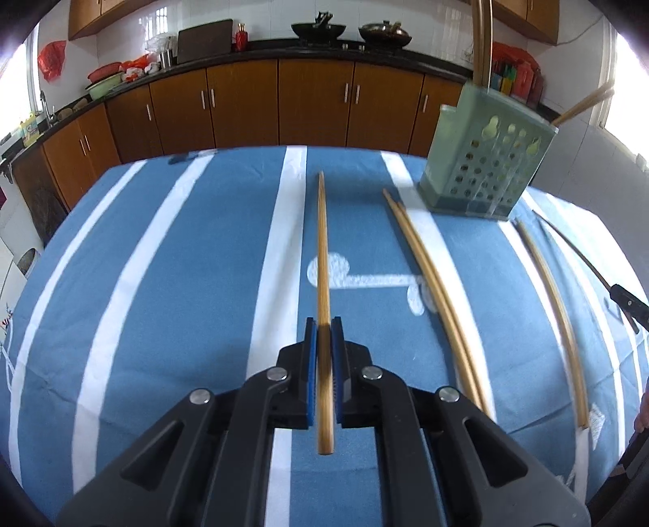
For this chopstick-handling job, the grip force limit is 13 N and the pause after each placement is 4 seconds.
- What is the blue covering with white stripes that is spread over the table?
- A tablecloth
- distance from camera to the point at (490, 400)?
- 122 mm.
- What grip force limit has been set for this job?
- 13 N
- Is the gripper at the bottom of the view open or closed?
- The gripper is closed or nearly closed around a thin stick.
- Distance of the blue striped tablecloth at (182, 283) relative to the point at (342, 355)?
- 143 mm.
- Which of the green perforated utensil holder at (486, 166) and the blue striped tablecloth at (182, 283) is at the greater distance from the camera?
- The green perforated utensil holder.
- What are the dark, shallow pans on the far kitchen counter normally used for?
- Cooking food
